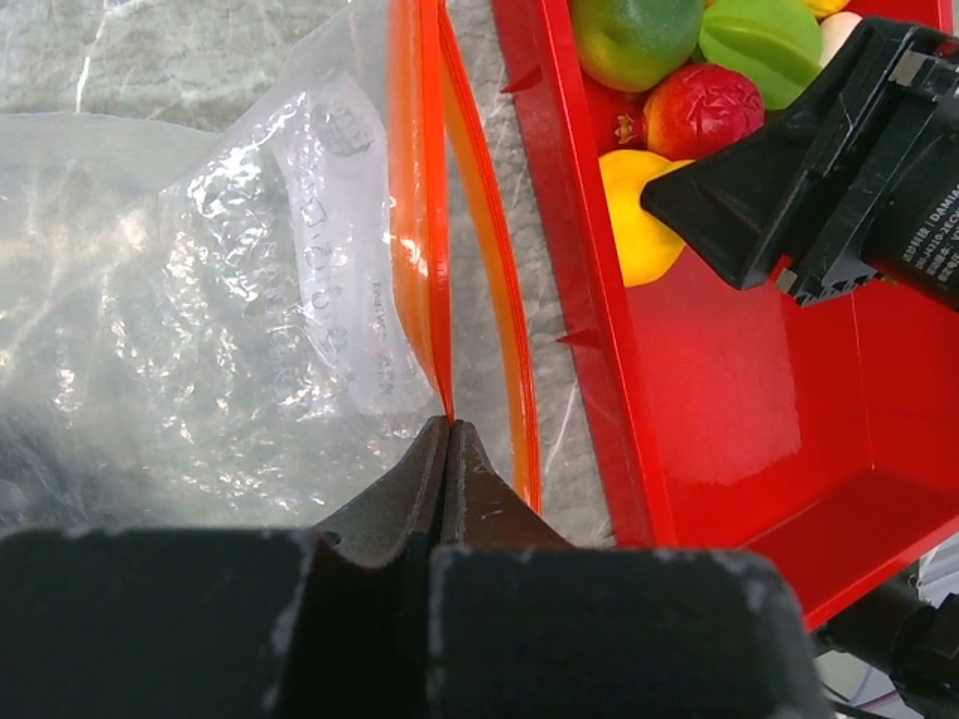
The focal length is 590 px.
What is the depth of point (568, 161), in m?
0.275
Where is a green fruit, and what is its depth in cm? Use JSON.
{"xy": [767, 41], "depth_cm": 33.0}
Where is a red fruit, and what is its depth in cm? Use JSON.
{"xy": [708, 105], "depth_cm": 31.4}
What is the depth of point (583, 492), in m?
0.383
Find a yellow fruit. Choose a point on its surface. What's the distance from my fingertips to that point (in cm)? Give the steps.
Where the fingertips would meet: at (454, 433), depth ~ 14.9 cm
Yellow fruit: at (648, 246), depth ~ 30.8 cm
Forward = object depth - fingertip depth = 30.8 - 14.9 = 15.9 cm
Right of the fingertips ~ 9.6 cm
Down from the fingertips ~ -7.9 cm
Distance = sqrt(forward**2 + right**2 + down**2) = sqrt(15.9**2 + 9.6**2 + (-7.9)**2) = 20.2 cm
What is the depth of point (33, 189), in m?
0.254
